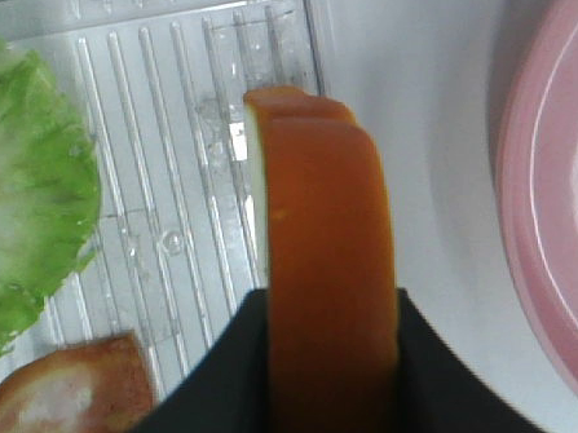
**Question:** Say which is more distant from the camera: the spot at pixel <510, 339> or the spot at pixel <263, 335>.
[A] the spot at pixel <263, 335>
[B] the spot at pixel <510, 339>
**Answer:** [B] the spot at pixel <510, 339>

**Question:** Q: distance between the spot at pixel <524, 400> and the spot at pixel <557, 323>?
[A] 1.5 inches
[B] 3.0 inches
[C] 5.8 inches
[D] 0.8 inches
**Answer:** [A] 1.5 inches

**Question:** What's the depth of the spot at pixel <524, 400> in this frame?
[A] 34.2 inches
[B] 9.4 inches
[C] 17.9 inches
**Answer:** [B] 9.4 inches

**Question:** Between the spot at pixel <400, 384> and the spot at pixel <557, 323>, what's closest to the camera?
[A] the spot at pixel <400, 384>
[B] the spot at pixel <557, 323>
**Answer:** [A] the spot at pixel <400, 384>

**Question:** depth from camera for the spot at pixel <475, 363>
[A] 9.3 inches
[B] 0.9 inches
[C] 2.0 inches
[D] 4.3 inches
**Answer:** [A] 9.3 inches

